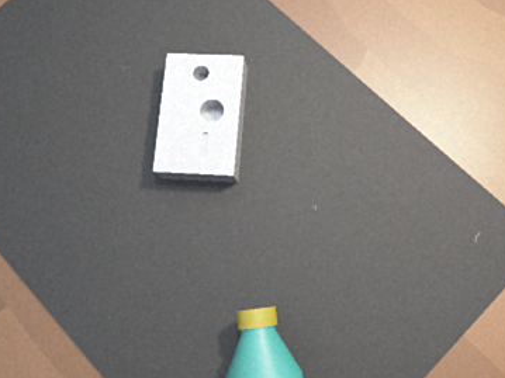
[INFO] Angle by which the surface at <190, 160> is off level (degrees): 0°
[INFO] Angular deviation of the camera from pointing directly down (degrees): 12°
